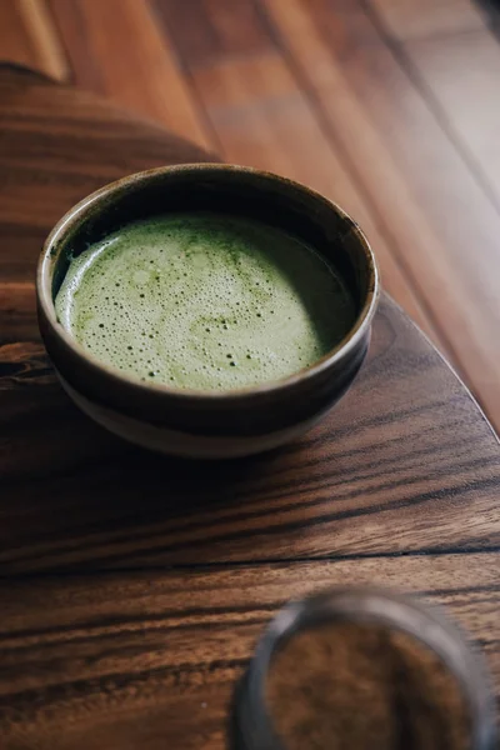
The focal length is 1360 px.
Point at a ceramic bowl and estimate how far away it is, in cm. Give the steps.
Location: (191, 406)
Opposite edges: (56, 366), (374, 259)
Span in the image = √((374 − 56)² + (366 − 259)²) = 336 px
Real span ≈ 11.8 cm
Depth = focal length × real span ÷ span in the image = 1360 × 11.8 ÷ 336 = 47.8 cm
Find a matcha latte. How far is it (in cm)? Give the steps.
Location: (205, 301)
Opposite edges: (58, 296), (355, 309)
Span in the image = √((355 − 58)² + (309 − 296)²) = 297 px
Real span ≈ 11.6 cm
Depth = focal length × real span ÷ span in the image = 1360 × 11.6 ÷ 297 = 53.1 cm
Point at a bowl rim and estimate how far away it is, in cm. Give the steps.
Location: (184, 391)
Opposite edges: (36, 269), (376, 304)
Span in the image = √((376 − 36)² + (304 − 269)²) = 342 px
Real span ≈ 12.1 cm
Depth = focal length × real span ÷ span in the image = 1360 × 12.1 ÷ 342 = 48.1 cm
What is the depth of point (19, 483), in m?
0.500
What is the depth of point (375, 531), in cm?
50.0
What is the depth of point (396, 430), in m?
0.532
